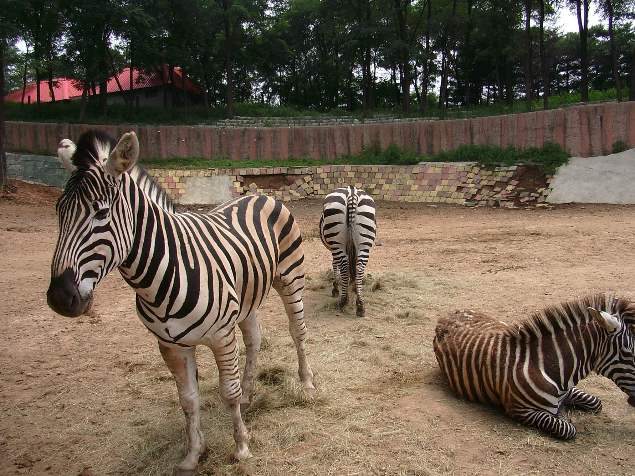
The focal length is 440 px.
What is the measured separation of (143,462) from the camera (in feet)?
9.71

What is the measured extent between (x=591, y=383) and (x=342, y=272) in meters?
3.28

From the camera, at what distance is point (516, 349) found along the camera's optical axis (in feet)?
10.6

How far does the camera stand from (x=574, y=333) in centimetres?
308

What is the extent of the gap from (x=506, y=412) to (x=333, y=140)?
56.1ft

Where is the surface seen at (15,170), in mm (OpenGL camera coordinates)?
(-11020, 2483, -16016)

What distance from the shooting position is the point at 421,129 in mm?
18044

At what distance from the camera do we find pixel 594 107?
1402cm

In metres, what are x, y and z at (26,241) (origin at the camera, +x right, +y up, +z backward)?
(-6.72, -0.07, -10.17)

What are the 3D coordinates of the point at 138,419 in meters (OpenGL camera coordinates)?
(-1.43, -1.45, -3.51)

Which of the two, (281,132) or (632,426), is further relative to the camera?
(281,132)

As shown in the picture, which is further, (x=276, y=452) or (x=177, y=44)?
(x=177, y=44)

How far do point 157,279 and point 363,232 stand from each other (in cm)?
400

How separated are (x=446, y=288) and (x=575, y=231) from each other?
16.5 feet

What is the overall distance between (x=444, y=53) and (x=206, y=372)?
95.8 ft

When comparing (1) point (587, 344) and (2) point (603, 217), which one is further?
(2) point (603, 217)

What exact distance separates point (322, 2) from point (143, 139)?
17249mm

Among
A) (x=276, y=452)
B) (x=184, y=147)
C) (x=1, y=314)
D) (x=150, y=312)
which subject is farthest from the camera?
(x=184, y=147)

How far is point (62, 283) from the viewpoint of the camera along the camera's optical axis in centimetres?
202

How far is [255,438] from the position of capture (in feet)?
10.2

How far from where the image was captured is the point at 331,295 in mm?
6802

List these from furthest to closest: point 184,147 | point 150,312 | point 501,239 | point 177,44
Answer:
point 177,44 → point 184,147 → point 501,239 → point 150,312

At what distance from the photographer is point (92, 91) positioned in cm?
3079
